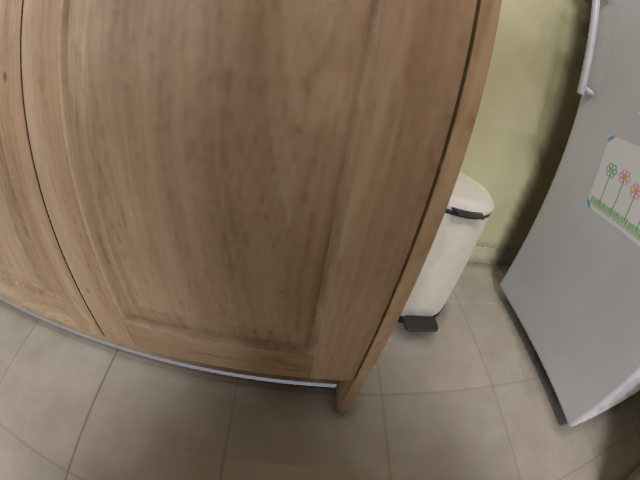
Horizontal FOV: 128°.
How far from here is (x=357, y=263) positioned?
28.0cm

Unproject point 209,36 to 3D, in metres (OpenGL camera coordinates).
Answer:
(-0.082, 0.151, -0.164)

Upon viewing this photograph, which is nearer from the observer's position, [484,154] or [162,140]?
[162,140]

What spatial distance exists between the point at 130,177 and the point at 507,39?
38.15 inches

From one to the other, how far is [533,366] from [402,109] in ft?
2.765

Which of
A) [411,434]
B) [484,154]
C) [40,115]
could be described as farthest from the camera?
[484,154]

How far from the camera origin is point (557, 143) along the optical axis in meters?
0.736

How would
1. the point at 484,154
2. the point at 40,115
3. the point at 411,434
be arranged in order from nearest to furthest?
the point at 40,115 < the point at 411,434 < the point at 484,154

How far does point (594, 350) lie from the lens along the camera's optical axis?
0.410 m

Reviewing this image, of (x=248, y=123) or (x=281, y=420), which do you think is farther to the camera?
(x=281, y=420)

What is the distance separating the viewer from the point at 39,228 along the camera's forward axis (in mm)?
259

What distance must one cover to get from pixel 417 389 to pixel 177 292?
0.541m

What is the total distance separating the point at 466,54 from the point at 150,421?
27.75 inches

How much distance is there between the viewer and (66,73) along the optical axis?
0.165 metres

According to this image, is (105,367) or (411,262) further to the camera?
(105,367)

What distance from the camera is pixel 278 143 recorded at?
0.215 meters

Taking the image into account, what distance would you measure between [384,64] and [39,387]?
33.24 inches

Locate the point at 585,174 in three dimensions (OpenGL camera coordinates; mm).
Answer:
(680, 168, -498)

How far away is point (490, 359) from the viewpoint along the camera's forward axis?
2.103ft

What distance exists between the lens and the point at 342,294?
304 mm

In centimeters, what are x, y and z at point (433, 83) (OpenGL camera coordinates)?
(8.6, 11.8, -18.3)

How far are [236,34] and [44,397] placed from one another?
76.1cm

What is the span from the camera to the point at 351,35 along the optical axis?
0.561 ft
